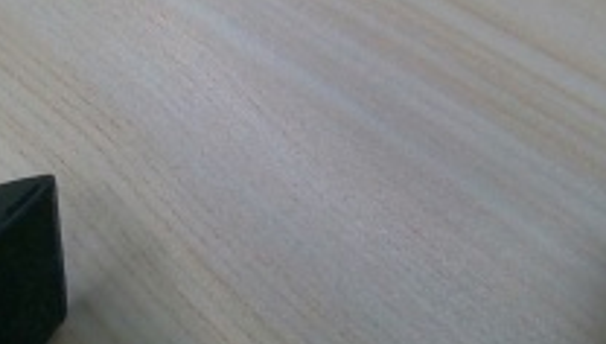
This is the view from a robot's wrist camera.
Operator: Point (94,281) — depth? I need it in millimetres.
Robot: Looks like 101 mm.
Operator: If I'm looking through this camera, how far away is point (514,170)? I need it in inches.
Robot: Approximately 4.3 in.
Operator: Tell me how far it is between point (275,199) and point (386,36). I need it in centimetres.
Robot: About 4.0 cm apart.
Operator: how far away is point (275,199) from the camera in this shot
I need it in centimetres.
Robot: It's roughly 10.7 cm from the lens.
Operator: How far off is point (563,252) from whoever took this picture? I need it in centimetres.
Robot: The depth is 10.3 cm.
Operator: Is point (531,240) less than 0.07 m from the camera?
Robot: Nope
